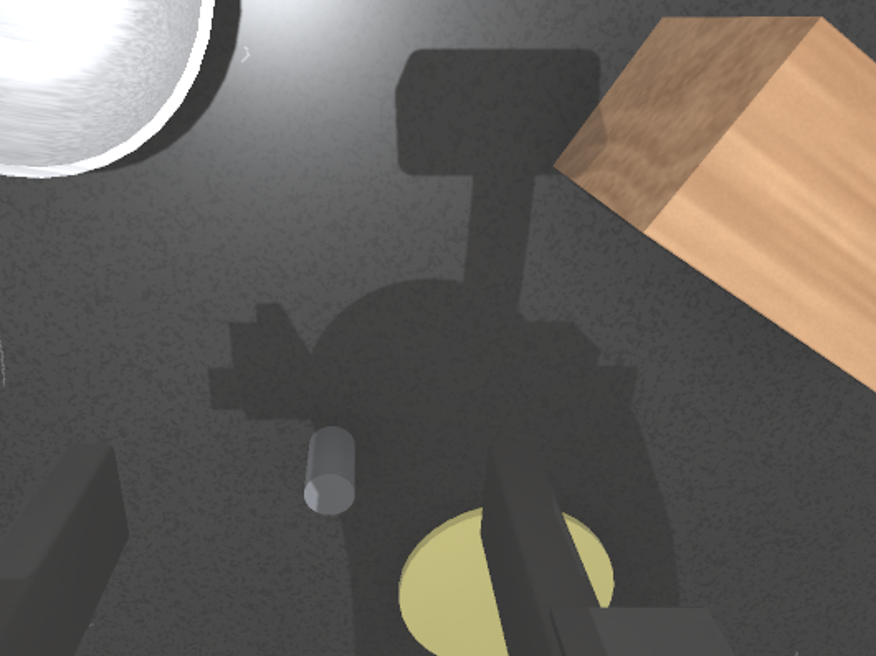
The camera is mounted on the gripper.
the block at [797, 194] left-right relation to gripper - Right
the bowl at [4, 5] left-right relation to gripper - Left
the point at [777, 189] left-right relation to gripper - Right
the coaster at [463, 594] left-right relation to gripper - Right
the point at [577, 230] left-right relation to gripper - Right
the bowl at [4, 5] distance along gripper axis - 114 mm
